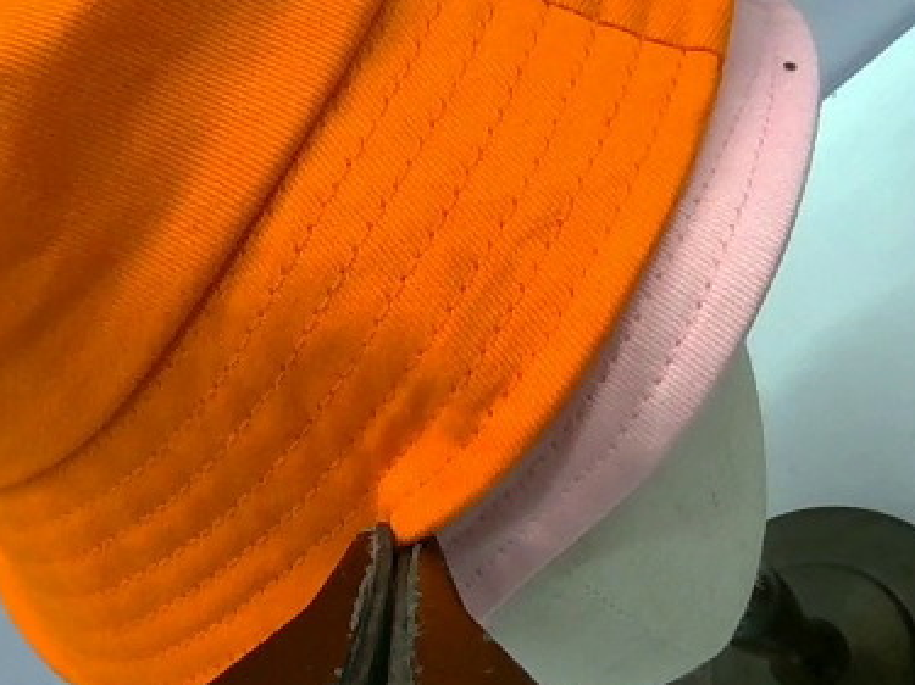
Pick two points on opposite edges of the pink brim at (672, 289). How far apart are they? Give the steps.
Physical size: about 9.9 cm
Opposite edges: (499, 606), (811, 37)
Size in the image = sqrt((811 - 499)^2 + (606 - 37)^2) = 649 px
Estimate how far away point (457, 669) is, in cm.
9.1
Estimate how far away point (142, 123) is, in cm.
12.6
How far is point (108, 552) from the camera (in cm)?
15.3
